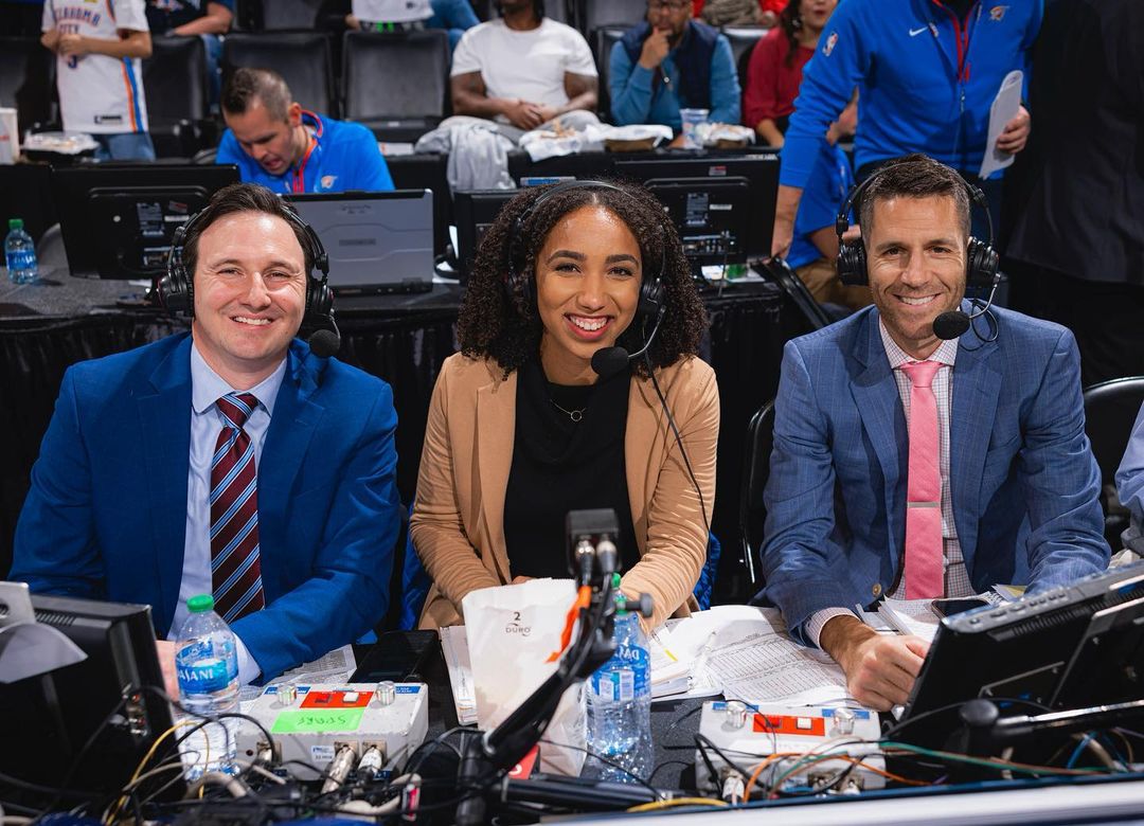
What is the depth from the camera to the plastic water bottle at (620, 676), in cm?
146.4
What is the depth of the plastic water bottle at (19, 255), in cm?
374.2
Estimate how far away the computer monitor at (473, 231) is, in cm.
321.9
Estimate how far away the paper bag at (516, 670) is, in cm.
136.0
